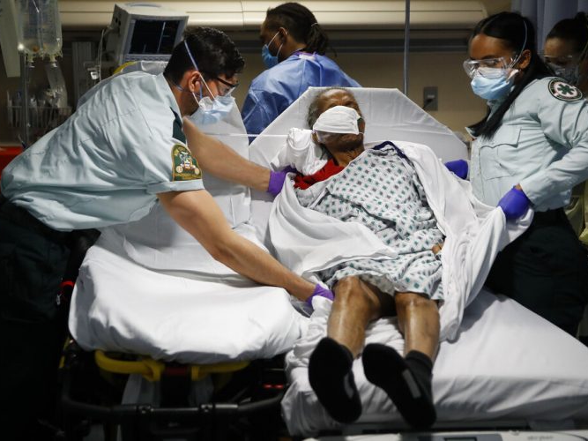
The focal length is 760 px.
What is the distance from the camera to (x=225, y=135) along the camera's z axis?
112 inches

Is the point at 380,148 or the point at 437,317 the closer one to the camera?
the point at 437,317

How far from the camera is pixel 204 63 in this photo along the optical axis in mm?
2425

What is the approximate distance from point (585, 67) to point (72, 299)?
2.13 metres

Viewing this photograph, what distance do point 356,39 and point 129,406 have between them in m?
3.61

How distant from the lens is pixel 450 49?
5081 millimetres

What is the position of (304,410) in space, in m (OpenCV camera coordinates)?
(0.03, 0.47, 1.88)

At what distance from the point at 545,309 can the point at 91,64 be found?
7.91ft

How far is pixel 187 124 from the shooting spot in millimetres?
2690

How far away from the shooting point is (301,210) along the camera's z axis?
2.63 m

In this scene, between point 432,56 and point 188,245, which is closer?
point 188,245

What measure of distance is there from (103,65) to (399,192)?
1.75 m

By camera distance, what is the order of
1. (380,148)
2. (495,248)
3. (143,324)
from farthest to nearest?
(380,148), (495,248), (143,324)

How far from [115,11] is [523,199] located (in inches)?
84.6

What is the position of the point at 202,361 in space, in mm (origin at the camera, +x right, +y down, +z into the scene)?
(-228, 350, 1905)

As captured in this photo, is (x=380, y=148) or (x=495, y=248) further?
(x=380, y=148)

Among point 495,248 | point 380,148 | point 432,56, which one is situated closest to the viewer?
point 495,248

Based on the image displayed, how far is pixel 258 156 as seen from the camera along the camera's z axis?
288cm

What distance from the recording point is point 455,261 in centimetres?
235

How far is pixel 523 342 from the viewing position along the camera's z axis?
2.10 m

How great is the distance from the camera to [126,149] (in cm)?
228

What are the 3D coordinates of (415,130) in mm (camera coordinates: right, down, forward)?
(481, -357, 3012)

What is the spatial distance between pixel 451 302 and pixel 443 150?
3.26 ft
